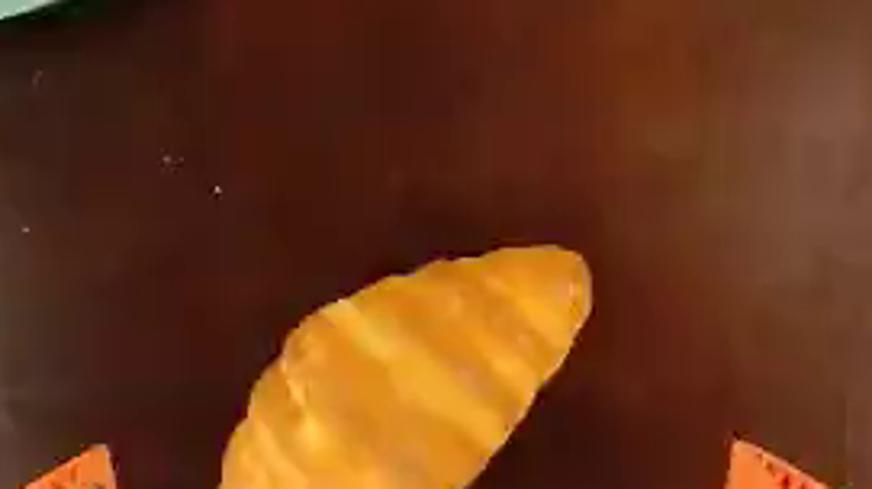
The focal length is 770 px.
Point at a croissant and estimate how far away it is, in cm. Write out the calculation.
Location: (384, 403)
Endpoints: (221, 484), (586, 316)
Span in the image = √((586 - 221)² + (484 - 316)²) = 402 px
Actual span ≈ 11.8 cm
Distance = focal length · actual span / span in the image = 770 · 11.8 / 402 = 22.6 cm
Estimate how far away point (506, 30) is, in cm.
24.2
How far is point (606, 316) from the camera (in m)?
0.245
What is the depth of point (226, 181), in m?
0.249
